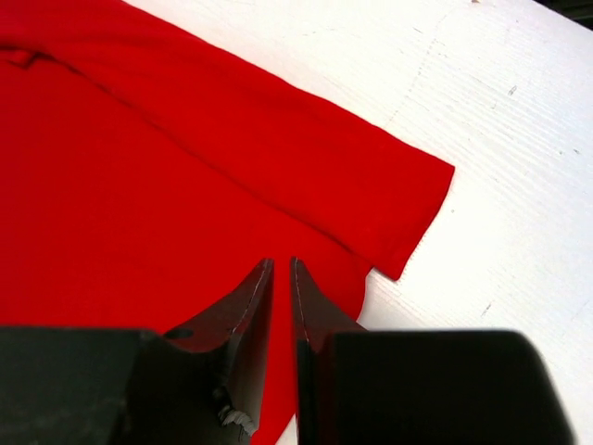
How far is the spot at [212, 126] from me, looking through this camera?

roughly 31.1 centimeters

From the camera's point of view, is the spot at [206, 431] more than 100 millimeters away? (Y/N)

N

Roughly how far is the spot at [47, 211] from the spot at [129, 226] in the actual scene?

roughly 9.0 centimeters

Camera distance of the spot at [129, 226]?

roughly 32.1 centimeters

